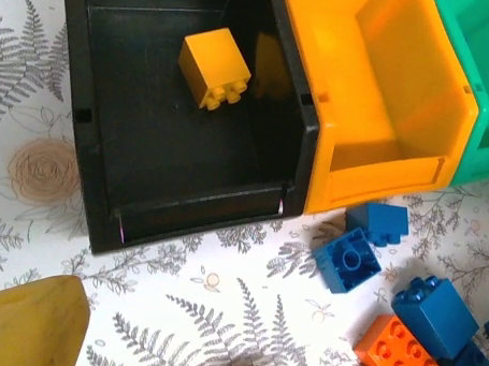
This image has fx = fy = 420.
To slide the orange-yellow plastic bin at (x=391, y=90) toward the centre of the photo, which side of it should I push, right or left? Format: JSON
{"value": "right"}
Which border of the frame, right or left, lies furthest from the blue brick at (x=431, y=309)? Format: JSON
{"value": "left"}
